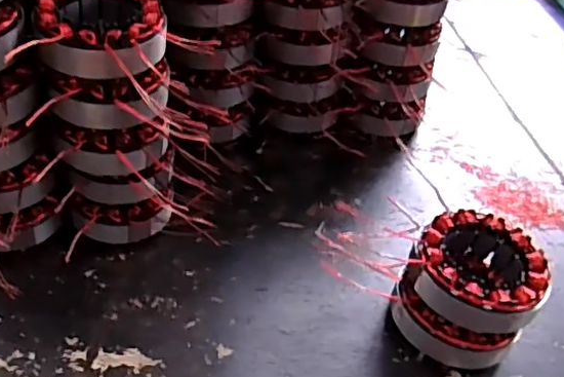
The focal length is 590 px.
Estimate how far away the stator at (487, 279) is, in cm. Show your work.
Edges: (407, 271), (550, 271)
Real size: about 10.2 cm
Apparent size = 550 - 407 = 143 px
Depth = focal length * real size / apparent size = 590 * 10.2 / 143 = 42.1 cm
